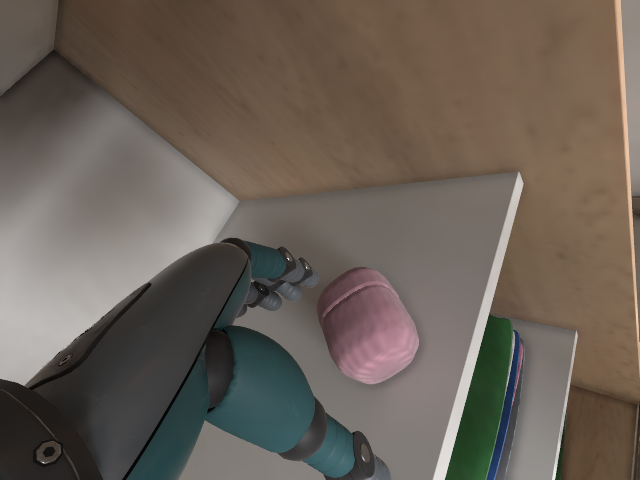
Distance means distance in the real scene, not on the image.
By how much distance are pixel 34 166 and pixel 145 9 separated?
30.7 cm

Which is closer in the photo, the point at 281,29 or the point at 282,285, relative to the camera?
the point at 282,285

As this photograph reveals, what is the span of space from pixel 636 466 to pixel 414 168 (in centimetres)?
81.7

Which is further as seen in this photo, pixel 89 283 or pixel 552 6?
pixel 89 283

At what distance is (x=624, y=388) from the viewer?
0.636 meters

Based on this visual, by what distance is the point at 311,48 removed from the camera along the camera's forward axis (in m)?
0.272

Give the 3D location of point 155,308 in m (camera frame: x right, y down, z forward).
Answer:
(-0.046, 0.019, 0.088)

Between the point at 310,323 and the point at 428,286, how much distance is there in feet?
0.440

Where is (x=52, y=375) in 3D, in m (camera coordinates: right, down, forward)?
(-0.060, 0.031, 0.071)

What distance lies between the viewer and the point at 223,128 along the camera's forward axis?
45.1 cm

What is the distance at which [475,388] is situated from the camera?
1.544ft

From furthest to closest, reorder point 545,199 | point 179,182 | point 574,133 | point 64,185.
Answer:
point 179,182 > point 64,185 > point 545,199 > point 574,133

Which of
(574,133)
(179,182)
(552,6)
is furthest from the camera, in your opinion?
(179,182)

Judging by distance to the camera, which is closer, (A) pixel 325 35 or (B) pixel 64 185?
(A) pixel 325 35

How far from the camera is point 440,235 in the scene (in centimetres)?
30.1

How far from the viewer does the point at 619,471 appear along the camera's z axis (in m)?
0.649

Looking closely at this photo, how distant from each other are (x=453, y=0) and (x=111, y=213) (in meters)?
0.553

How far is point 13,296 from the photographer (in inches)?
17.76

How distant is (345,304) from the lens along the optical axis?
0.248m

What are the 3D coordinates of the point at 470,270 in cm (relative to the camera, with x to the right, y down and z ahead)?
(12.6, 2.5, 26.3)

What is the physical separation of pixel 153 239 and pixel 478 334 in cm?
54.2

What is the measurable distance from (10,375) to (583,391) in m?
1.125

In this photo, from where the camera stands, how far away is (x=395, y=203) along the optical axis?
36.6 centimetres
